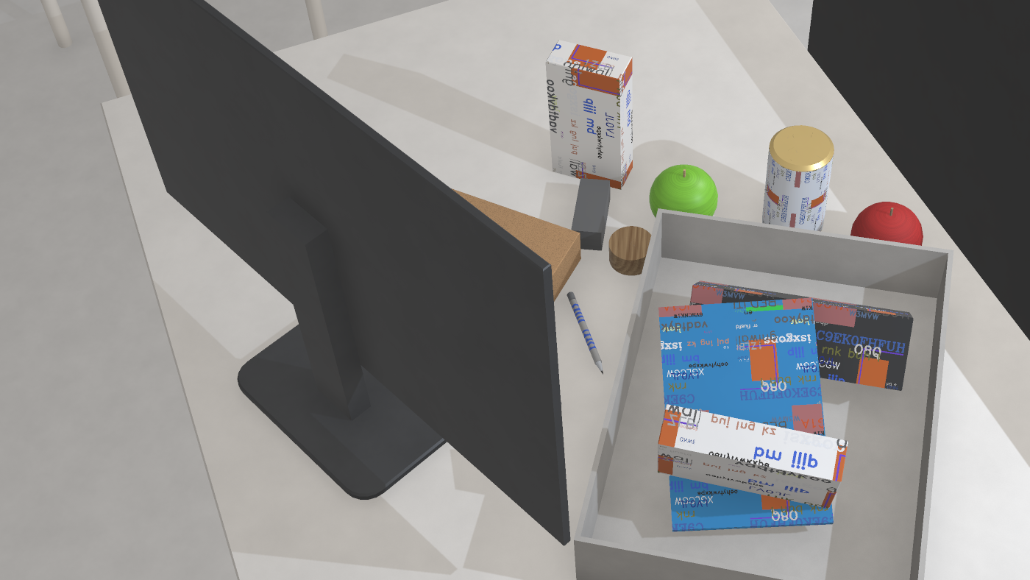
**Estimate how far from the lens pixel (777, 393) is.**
1.39 m.

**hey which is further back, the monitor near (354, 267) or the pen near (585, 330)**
The pen.

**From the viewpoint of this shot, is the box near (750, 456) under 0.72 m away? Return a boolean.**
False

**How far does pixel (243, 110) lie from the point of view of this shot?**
1.28 m.

